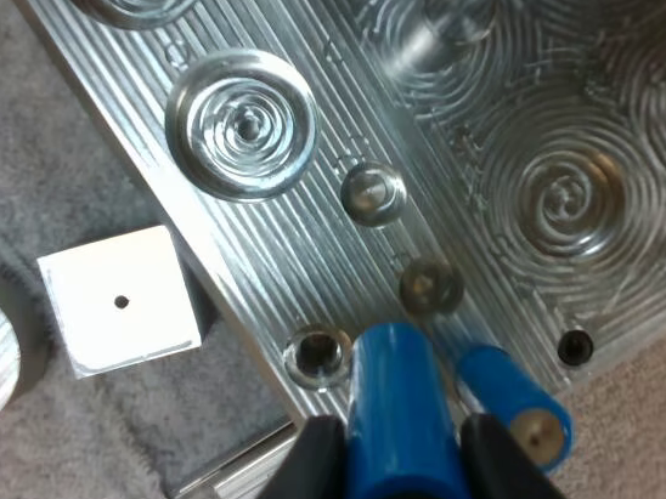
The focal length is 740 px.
Question: Along the viewing direction, how far away is the blue cylinder at (389, 378)?
Answer: 11.8 centimeters

Question: What distance is the spot at (173, 147) from the camera at?
Answer: 20.0 centimeters

Question: So is the spot at (38, 325) further from the camera than 20 centimeters, would you say?
Answer: Yes

Question: In this photo, does the spot at (326, 358) lie less than 30 centimeters from the point the shot was taken from?
Answer: Yes

Question: What distance separates the blue cylinder at (389, 378) from the spot at (38, 325)?
Answer: 17.1 centimeters

